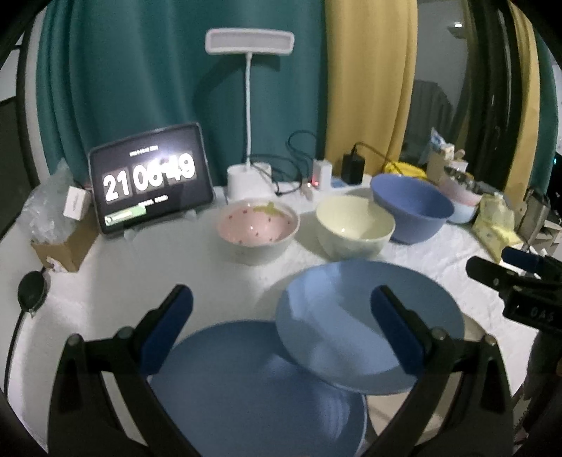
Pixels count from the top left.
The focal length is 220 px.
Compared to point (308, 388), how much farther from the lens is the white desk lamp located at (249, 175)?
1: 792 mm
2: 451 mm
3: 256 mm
3
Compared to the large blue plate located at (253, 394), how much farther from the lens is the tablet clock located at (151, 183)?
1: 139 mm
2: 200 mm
2
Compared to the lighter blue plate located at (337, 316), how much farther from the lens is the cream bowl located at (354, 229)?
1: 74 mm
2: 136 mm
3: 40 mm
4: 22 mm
2
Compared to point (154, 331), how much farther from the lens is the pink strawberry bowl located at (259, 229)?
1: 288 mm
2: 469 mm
1
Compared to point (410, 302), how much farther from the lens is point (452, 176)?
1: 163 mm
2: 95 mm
1
